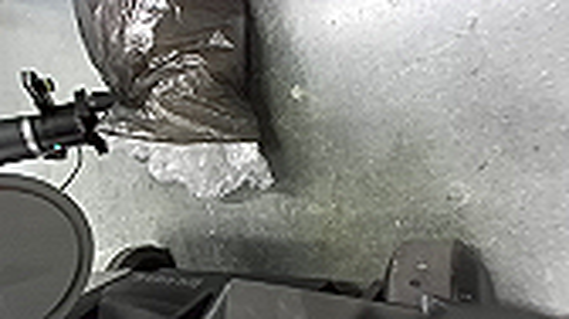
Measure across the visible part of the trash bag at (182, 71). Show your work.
Real size ≈ 18.9 cm
Opposite edges: (99, 71), (242, 71)
Size in the image = 242 - 99 = 143 px
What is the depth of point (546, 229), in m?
0.286
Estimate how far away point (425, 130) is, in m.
0.338
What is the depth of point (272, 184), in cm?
47.5
